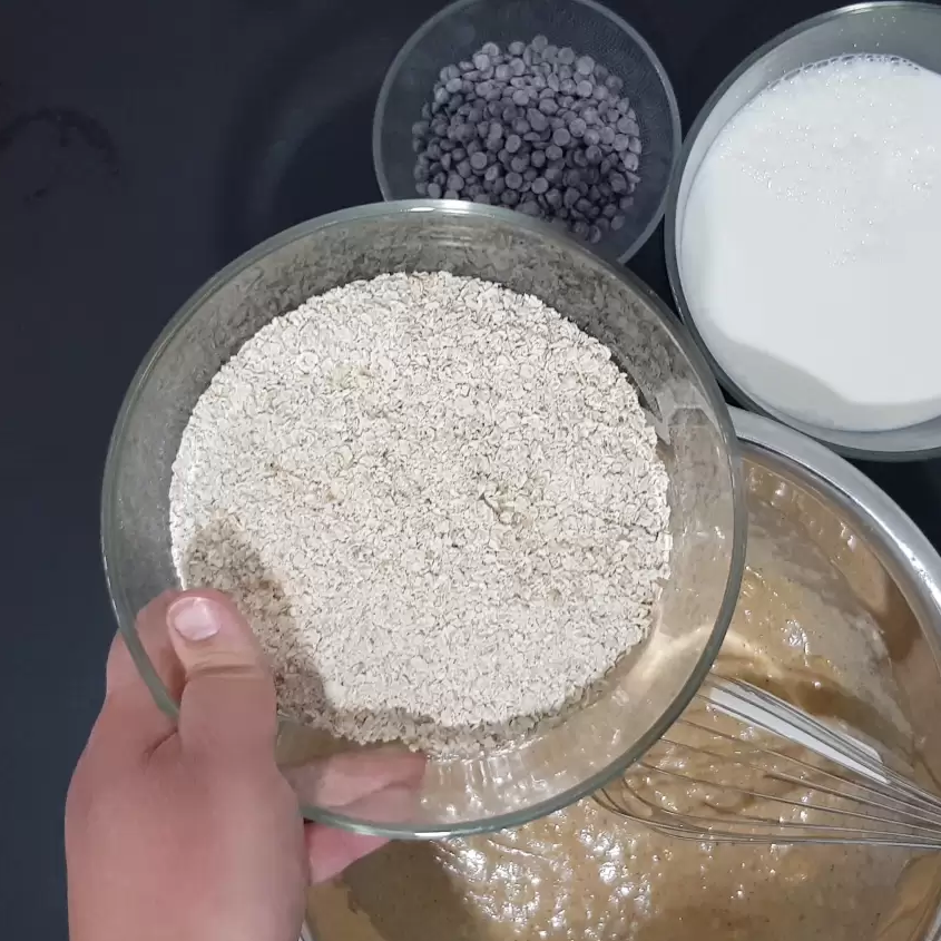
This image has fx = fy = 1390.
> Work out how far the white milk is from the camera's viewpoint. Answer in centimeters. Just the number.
44
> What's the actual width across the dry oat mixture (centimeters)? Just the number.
13
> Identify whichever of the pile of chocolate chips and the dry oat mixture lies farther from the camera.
pile of chocolate chips
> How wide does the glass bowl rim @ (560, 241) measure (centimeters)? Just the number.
17
